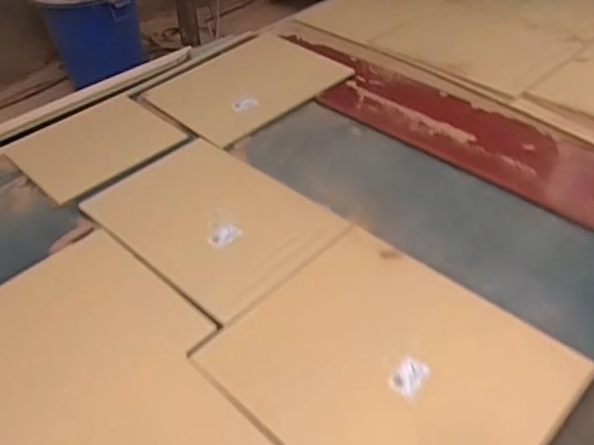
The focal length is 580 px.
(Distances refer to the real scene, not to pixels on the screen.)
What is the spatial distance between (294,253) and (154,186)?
35.5 centimetres

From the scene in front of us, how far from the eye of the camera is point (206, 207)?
44.84 inches

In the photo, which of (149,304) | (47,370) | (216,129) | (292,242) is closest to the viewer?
(47,370)

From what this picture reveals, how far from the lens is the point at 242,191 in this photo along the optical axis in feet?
3.816

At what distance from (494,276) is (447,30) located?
0.831 m

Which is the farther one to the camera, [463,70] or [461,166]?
[463,70]

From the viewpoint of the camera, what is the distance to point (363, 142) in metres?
1.242

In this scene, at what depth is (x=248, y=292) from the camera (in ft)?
3.214

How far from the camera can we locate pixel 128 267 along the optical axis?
1.024 metres

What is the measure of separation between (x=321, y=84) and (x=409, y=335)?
74.2 cm

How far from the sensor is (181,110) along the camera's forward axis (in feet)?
4.633

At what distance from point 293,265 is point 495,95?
0.682 m

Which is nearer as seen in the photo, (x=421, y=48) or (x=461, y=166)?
(x=461, y=166)

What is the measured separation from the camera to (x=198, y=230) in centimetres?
109.2

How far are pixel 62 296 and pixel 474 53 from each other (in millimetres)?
1159

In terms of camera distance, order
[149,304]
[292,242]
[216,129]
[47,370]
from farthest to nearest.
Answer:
1. [216,129]
2. [292,242]
3. [149,304]
4. [47,370]

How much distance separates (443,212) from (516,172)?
21.0cm

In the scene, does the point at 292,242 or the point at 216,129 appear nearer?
the point at 292,242

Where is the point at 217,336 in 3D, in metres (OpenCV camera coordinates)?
(-0.125, 0.179, 0.906)

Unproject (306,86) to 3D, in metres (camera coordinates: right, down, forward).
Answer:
(0.024, -0.337, 1.432)

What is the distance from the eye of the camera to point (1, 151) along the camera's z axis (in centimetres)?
128.0

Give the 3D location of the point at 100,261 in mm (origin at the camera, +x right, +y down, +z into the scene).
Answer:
(-353, 70, 1037)

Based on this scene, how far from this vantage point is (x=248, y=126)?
4.428ft
